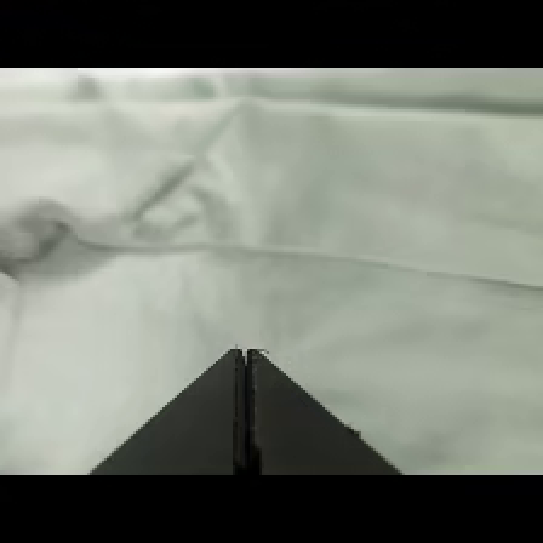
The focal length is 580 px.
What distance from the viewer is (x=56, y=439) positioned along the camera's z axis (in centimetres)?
23.3

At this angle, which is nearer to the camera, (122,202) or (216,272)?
(122,202)

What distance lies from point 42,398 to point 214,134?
14.3 centimetres

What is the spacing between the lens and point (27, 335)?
0.213 metres

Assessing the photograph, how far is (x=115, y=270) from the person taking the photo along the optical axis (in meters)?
0.242

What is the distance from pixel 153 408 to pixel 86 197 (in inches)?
4.25

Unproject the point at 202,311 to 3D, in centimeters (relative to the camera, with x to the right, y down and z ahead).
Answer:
(-2.5, 1.6, 29.5)

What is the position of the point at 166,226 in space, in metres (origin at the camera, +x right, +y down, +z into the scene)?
(-0.039, -0.025, 0.264)

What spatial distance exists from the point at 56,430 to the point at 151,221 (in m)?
0.095

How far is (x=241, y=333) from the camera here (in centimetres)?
32.6

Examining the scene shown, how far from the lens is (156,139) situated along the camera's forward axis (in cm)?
24.9

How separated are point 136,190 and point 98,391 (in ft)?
0.285

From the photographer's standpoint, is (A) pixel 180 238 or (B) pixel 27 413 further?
(A) pixel 180 238

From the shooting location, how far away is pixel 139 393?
0.878 ft

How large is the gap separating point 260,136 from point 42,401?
0.562 feet

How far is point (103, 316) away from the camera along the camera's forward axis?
0.241 metres

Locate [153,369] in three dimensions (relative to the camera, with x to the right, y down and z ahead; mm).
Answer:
(-46, 42, 273)

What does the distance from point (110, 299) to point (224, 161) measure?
0.305 feet

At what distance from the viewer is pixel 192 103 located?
26.1cm

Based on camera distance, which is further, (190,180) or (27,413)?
(190,180)

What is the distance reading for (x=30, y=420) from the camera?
22.1 cm
